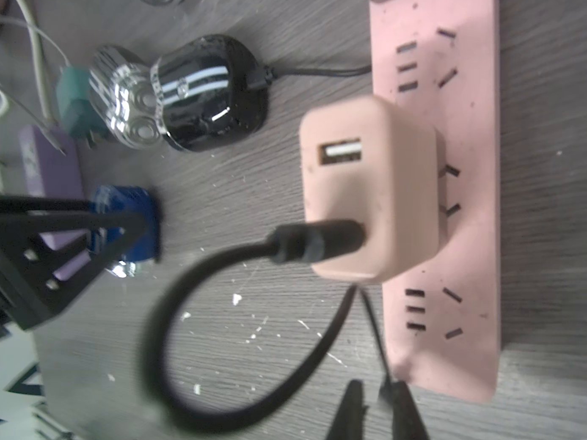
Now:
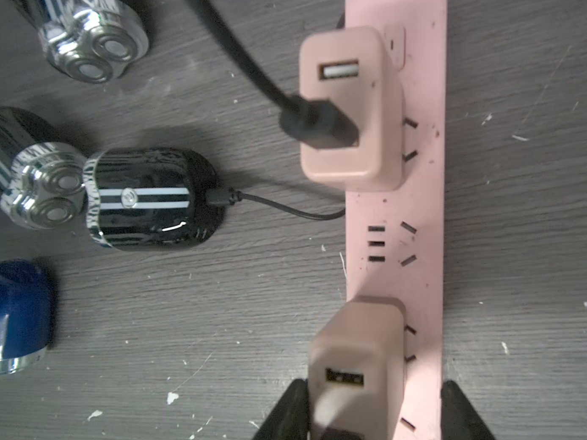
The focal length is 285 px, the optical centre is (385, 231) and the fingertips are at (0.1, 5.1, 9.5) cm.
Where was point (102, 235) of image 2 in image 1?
[170, 136]
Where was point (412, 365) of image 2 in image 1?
[454, 219]
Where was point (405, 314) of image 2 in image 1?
[444, 150]
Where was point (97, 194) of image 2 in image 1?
[161, 93]
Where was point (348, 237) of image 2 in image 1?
[375, 68]
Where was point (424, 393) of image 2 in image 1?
[470, 254]
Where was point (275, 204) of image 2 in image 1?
[307, 71]
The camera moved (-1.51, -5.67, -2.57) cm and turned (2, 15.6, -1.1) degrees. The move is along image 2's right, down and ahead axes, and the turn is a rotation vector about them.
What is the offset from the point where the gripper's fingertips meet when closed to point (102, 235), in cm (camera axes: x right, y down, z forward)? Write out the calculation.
Same point in image 1: (170, 136)
Lens distortion: small
With the camera's turn undone = (170, 136) rotated by (-2, -15.6, 1.1) degrees = (19, 113)
Shift in y = 113 - 235 = -122 px
Pixels from centre = 113 - 231 = -118 px
Depth = (focal length · move down - pixels from centre · move ahead) / shift = (285 · (-5.67) - (-118) · (-2.57)) / (-122) = (-1615.95 - 303.26) / (-122) = -1919.21 / (-122) = 15.7 cm
Right of the camera = (x - centre x) · depth / focal length = (102 - 385) · 15.7 / 285 = -15.6 cm
Down from the camera = (y - centre y) · depth / focal length = (235 - 231) · 15.7 / 285 = 0.2 cm
From the fingertips = (right, down, depth) - fingertips = (-15.6, 0.2, 15.7) - (0.1, 5.1, 9.5) = (-15.7, -4.9, 6.2) cm
If I closed now, would that point be between the fingertips? no
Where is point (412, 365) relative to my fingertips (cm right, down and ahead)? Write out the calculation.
Same point in image 1: (454, 219)
Lens distortion: small
With the camera's turn undone = (454, 219) rotated by (-2, -15.6, 1.1) degrees = (375, 230)
Shift in y = 230 - 365 = -135 px
Pixels from centre = 230 - 231 = -1 px
Depth = (focal length · move down - pixels from centre · move ahead) / shift = (285 · (-5.67) - (-1) · (-2.57)) / (-135) = (-1615.95 - 2.57) / (-135) = -1618.52 / (-135) = 12.0 cm
Right of the camera ≈ 1.1 cm
Down from the camera ≈ 5.3 cm
From the fingertips = (right, down, depth) - fingertips = (1.1, 5.3, 12.0) - (0.1, 5.1, 9.5) = (1.0, 0.2, 2.5) cm
If I closed now, would that point be between the fingertips? no
